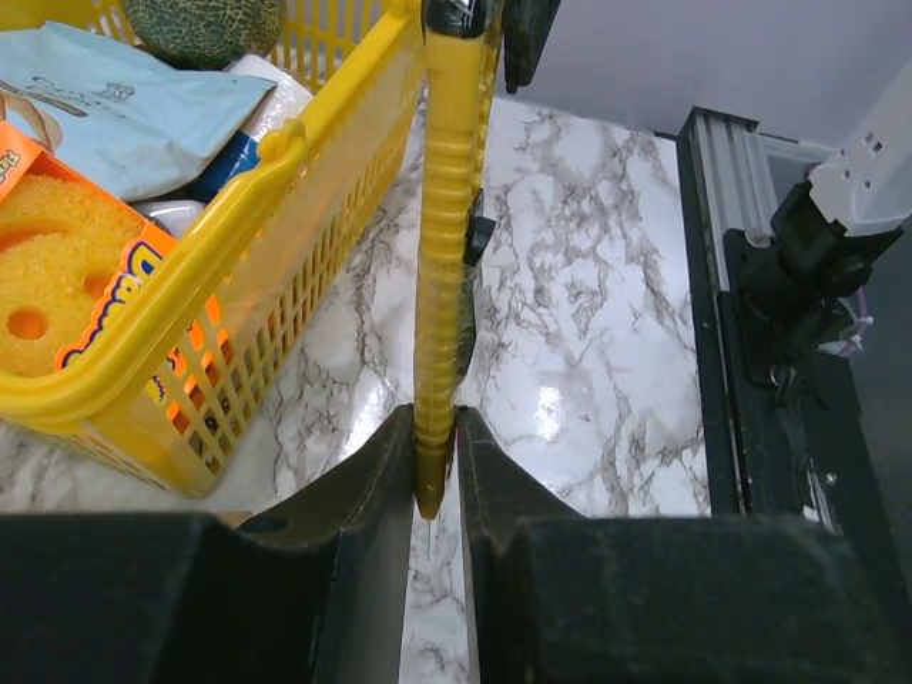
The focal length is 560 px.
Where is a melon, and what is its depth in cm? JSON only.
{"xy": [194, 34], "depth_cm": 40.7}
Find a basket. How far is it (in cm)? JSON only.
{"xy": [267, 248], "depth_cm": 29.9}
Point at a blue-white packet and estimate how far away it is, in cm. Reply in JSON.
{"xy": [137, 124], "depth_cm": 35.9}
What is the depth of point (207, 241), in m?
0.211
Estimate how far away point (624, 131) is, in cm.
69.9
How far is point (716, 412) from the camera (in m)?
0.507
